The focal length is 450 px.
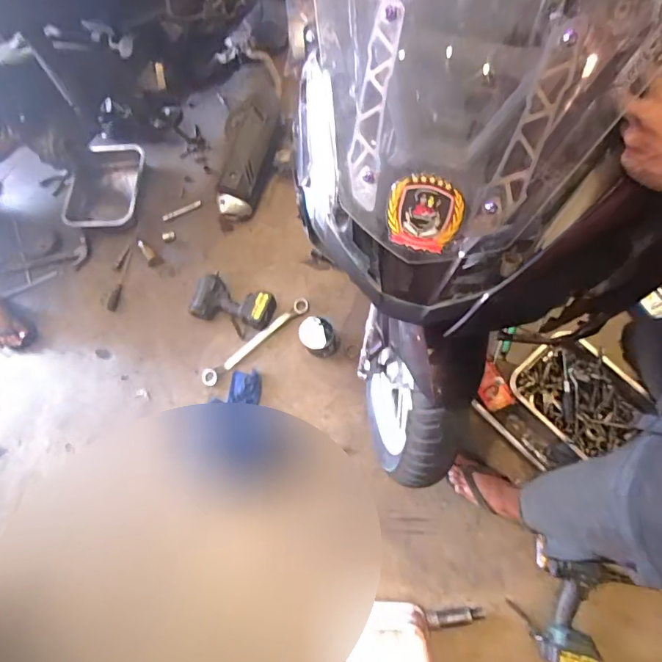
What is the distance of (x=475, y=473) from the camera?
47.60 inches

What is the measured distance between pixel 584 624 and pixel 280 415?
0.991m

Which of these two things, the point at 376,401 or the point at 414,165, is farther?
the point at 376,401

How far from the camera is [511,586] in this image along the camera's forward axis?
1166mm

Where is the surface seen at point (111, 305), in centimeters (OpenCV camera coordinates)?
(-79.6, -9.2, 162.5)

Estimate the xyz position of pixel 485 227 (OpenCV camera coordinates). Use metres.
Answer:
(0.153, -0.102, 0.443)

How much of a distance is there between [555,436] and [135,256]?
156.8 cm

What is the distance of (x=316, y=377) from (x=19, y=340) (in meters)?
1.083

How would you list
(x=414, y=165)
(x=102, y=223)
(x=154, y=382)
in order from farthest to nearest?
1. (x=102, y=223)
2. (x=154, y=382)
3. (x=414, y=165)

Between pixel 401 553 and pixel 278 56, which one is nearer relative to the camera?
pixel 401 553

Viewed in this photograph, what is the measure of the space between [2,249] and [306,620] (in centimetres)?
169.2

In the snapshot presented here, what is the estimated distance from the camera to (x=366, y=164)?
458mm

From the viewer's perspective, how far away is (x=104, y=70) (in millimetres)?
1619

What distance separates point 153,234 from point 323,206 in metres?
1.338

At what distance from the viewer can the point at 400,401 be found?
1.084 m

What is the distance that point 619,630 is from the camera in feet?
3.847

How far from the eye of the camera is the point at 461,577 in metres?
1.181

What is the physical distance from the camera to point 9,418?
148.2cm

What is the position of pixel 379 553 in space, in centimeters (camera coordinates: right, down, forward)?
(13.3, 60.4, 121.7)

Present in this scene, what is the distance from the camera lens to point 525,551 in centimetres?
119.7

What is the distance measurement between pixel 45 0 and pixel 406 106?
1360 mm

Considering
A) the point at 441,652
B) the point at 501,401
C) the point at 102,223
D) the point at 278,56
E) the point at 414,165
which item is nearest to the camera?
the point at 414,165

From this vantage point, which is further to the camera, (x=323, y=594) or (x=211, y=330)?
(x=211, y=330)
